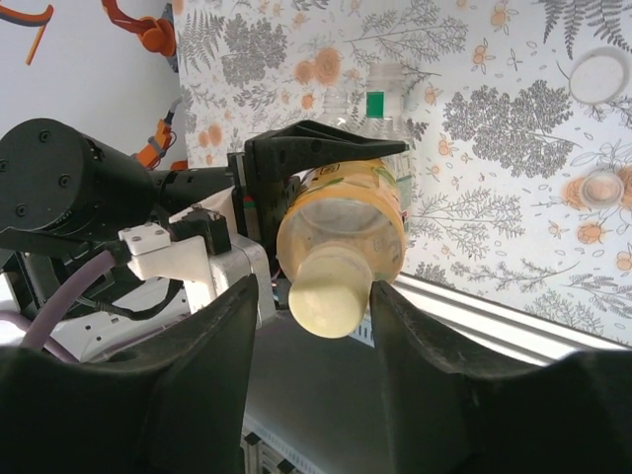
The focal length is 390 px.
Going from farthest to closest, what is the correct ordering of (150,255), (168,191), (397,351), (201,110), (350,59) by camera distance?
(201,110)
(350,59)
(168,191)
(150,255)
(397,351)

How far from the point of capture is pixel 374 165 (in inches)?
9.91

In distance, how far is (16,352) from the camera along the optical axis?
3.5 centimetres

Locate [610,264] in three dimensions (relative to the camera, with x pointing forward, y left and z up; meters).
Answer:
(0.357, -0.272, -0.027)

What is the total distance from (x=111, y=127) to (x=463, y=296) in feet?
2.24

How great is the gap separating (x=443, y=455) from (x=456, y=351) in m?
0.02

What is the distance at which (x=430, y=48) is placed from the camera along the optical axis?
1.366 feet

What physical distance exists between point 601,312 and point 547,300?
47 mm

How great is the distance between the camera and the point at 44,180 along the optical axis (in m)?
0.18

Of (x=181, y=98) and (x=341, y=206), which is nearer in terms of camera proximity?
(x=341, y=206)

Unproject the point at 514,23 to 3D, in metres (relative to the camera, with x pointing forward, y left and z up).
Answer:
(0.359, -0.184, 0.198)

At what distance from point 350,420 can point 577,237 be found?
1.534 feet

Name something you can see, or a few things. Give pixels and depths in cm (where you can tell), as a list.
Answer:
- yellowish cap (331, 291): 14.4 cm
- clear bottle (395, 79)
- green cap (376, 104): 41.7 cm

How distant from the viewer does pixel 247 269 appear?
170mm

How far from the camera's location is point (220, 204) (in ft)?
0.66

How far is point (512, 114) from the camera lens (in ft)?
1.25

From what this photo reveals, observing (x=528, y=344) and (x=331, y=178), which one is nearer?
(x=331, y=178)

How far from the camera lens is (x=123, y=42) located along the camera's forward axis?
28.11 inches
